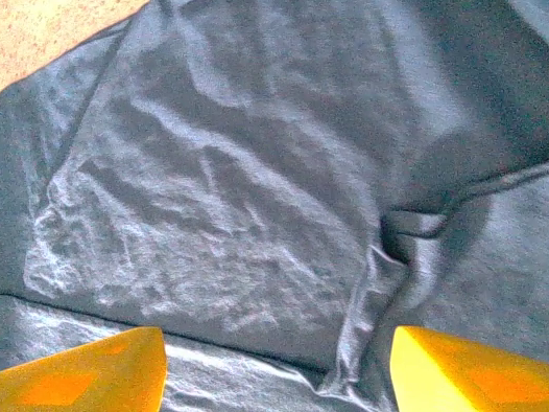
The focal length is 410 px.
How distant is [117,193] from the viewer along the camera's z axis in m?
0.30

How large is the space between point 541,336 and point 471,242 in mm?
52

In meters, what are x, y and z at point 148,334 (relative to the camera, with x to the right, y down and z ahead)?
(-0.026, 0.027, 0.086)

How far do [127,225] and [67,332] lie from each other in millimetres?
141

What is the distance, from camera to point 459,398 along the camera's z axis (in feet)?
0.20

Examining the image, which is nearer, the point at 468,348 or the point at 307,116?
the point at 468,348

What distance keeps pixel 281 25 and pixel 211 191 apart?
108 millimetres

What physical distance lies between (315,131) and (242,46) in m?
0.07

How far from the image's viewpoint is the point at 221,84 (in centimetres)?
24.4

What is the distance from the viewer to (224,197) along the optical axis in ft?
0.85

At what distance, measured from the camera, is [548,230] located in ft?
0.59

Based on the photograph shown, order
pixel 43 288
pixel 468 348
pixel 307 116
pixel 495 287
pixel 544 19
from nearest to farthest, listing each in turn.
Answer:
pixel 468 348 → pixel 544 19 → pixel 495 287 → pixel 307 116 → pixel 43 288

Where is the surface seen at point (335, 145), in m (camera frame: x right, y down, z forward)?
(0.033, -0.032, 0.218)

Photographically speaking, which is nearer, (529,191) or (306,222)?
(529,191)

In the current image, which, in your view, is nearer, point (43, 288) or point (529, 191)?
point (529, 191)

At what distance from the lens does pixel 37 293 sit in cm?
38.2

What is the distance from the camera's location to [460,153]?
7.47 inches

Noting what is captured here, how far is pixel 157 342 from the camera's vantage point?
0.289 feet

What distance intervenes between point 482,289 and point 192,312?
7.37 inches

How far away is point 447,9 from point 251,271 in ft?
0.58

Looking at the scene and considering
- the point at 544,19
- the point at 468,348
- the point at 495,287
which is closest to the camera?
the point at 468,348

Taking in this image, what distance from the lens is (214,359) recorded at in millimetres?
289

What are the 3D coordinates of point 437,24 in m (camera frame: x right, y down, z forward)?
(0.075, -0.083, 0.183)
